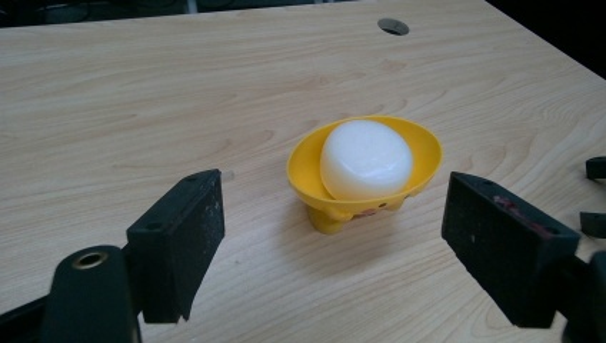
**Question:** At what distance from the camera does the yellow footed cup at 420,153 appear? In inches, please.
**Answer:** About 9.9 in from the camera.

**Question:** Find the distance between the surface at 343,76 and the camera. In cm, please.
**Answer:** 37.5 cm.

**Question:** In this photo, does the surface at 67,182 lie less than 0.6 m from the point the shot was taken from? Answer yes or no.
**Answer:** yes

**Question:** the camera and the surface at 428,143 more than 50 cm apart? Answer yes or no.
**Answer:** no

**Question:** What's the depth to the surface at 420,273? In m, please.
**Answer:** The surface at 420,273 sits about 0.237 m away.

